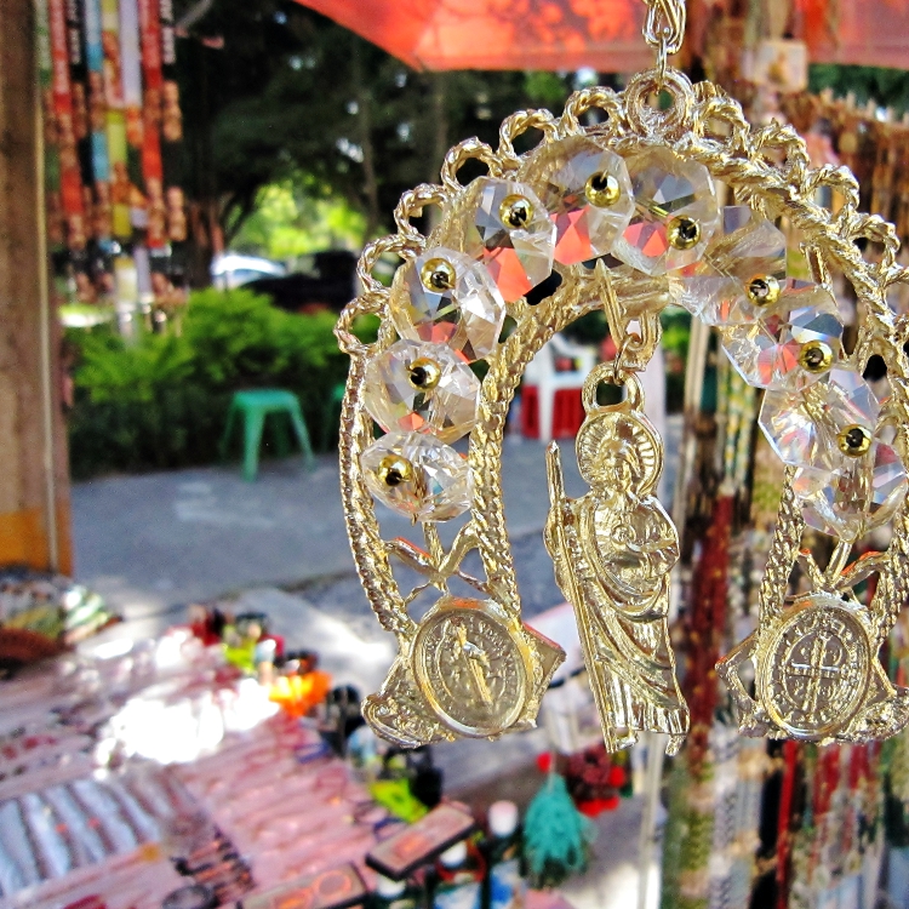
**What would you say the width of the faceted glass bead near [586, 199] is? No need to be exact. Spell it out.**
one centimetre

**How far is the braided gold rope frame near [772, 196] from me, looking through this camera? No need to be exact. Spell it out.**
eleven centimetres

**What's the span of the saint figurine pendant near [618, 566] along its longest direction? No need to be exact. Spell it out.**
four centimetres

